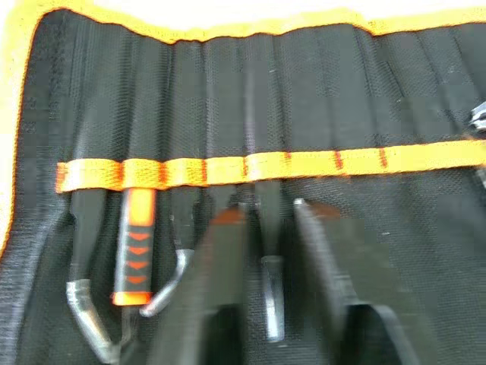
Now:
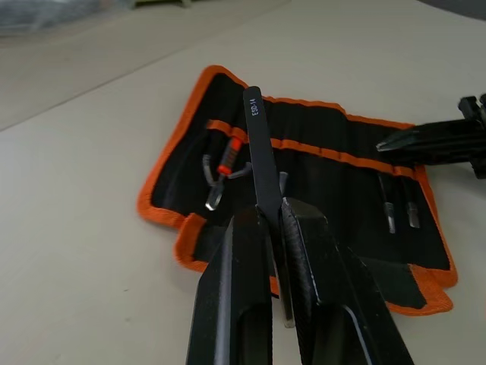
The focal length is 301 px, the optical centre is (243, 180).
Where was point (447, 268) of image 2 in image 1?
out of view
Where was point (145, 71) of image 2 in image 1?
out of view
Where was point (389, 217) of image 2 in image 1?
out of view
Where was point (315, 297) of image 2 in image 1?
on the gripper
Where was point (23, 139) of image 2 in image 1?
out of view
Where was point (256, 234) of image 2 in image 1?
on the gripper
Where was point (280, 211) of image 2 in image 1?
on the gripper
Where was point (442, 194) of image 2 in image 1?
out of view
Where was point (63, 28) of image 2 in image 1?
out of view
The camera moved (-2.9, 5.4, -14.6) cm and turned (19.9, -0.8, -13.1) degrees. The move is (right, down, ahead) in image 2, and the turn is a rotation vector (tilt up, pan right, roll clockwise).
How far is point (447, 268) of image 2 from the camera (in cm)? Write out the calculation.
Match in image 1: out of view, so can't triangulate
Depth by eye ≈ 19.1 cm
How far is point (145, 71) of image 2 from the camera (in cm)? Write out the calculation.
Match in image 1: out of view, so can't triangulate
Depth by eye ≈ 30.1 cm
